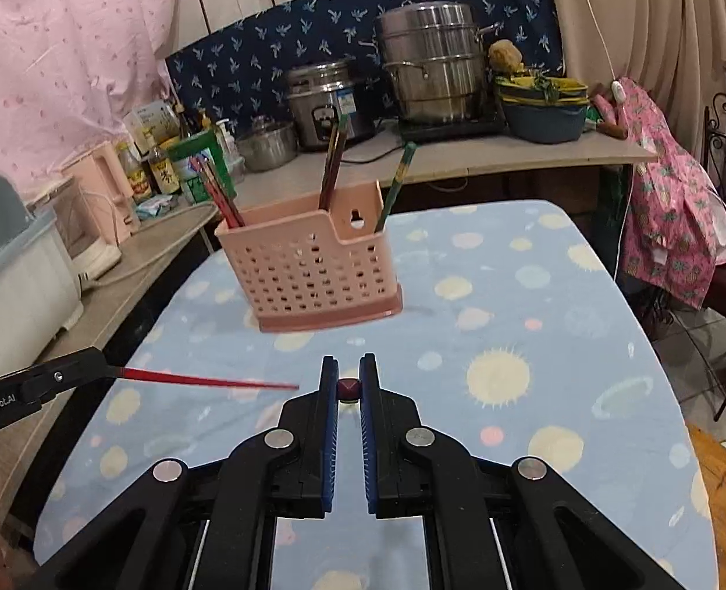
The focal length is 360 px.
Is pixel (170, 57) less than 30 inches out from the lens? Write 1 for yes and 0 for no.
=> 0
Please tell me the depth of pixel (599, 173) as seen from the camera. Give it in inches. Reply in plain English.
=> The distance from the camera to pixel (599, 173) is 29.2 inches.
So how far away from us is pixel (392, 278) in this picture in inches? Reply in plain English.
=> Measured from the camera, pixel (392, 278) is 16.0 inches away.
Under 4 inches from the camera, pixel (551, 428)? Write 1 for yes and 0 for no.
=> 0
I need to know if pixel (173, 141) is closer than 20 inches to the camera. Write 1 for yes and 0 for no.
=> 0
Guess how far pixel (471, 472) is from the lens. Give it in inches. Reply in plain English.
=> The distance from the camera to pixel (471, 472) is 2.6 inches.
